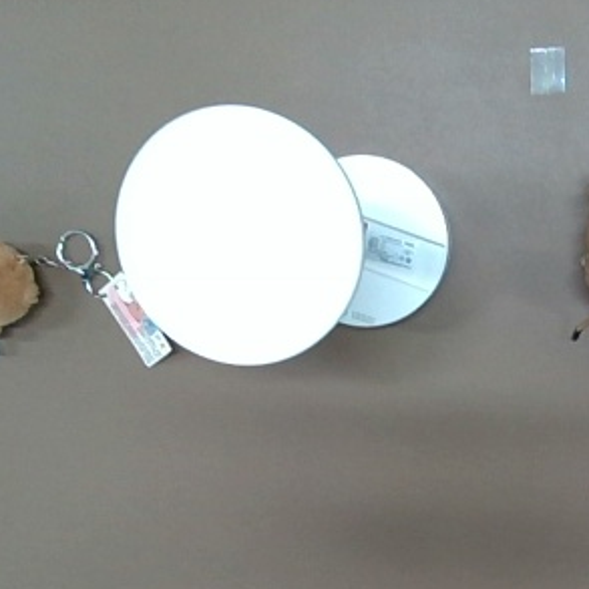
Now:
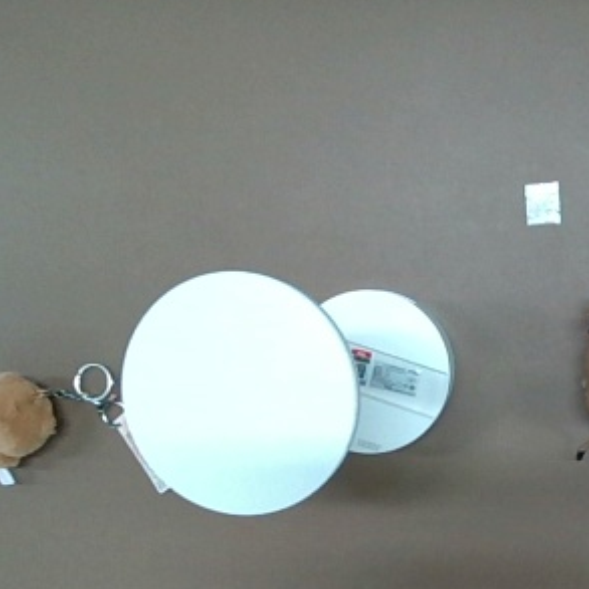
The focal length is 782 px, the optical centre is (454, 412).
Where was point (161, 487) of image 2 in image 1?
[152, 358]
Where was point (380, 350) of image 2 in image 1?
[377, 220]
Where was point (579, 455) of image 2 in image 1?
[575, 335]
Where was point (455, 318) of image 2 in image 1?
[453, 189]
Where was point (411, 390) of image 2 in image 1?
[407, 263]
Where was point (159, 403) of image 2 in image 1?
[156, 245]
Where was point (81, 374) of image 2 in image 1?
[63, 241]
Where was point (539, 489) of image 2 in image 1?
[533, 368]
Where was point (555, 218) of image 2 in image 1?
[560, 86]
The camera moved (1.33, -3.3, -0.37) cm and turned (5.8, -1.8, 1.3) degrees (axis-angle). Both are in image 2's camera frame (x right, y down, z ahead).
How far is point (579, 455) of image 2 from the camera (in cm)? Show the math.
Same point in image 1: (575, 335)
Lens distortion: small
Corrected for the turn = (575, 335) rotated by (-5.8, 1.8, -1.3) degrees = (599, 411)
Shift in y = 411 − 455 = -44 px
Pixels from centre = 411 − 412 = -1 px
Depth = (focal length × move down − pixels from centre × move ahead) ÷ shift = (782 × (-3.3) − (-1) × (-0.37)) ÷ (-44) = (-2580.6 − 0.37) ÷ (-44) = -2580.97 ÷ (-44) = 58.7 cm
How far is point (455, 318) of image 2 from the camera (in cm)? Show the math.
Same point in image 1: (453, 189)
Lens distortion: small
Corrected for the turn = (453, 189) rotated by (-5.8, 1.8, -1.3) degrees = (473, 272)
Shift in y = 272 − 318 = -46 px
Pixels from centre = 272 − 412 = -140 px
Depth = (focal length × move down − pixels from centre × move ahead) ÷ shift = (782 × (-3.3) − (-140) × (-0.37)) ÷ (-46) = (-2580.6 − 51.8) ÷ (-46) = -2632.4 ÷ (-46) = 57.2 cm
